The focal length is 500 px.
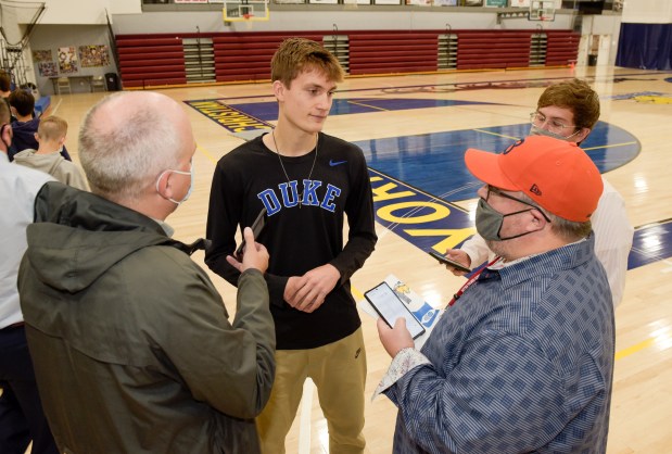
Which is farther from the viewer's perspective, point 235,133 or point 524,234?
point 235,133

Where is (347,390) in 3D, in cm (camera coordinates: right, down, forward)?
(6, 85, 260)

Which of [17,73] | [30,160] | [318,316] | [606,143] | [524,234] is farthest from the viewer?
[17,73]

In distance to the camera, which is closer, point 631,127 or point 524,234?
point 524,234

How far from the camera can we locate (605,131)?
11.7 m

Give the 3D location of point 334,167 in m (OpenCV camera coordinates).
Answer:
(-0.01, -0.30, 2.50)

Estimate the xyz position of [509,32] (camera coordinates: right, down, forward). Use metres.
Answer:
(9.01, -10.11, 26.03)

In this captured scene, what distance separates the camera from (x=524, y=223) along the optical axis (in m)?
1.57

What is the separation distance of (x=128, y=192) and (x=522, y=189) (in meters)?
1.17

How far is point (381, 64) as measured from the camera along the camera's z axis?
23859mm

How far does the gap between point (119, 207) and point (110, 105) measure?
0.29 m

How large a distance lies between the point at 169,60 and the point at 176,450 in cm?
2124

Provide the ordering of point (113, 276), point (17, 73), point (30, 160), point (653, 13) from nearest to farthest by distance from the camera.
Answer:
1. point (113, 276)
2. point (30, 160)
3. point (17, 73)
4. point (653, 13)

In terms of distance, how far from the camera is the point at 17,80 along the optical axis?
16719 millimetres

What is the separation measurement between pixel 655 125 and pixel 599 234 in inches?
481

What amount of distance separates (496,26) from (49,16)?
2039 cm

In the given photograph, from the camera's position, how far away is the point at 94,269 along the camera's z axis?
125 centimetres

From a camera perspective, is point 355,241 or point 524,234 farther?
point 355,241

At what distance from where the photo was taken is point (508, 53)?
2595cm

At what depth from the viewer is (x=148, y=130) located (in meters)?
1.40

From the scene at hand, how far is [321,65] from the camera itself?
8.07 feet

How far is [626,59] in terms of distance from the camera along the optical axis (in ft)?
92.8

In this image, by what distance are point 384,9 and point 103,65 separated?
12705 mm
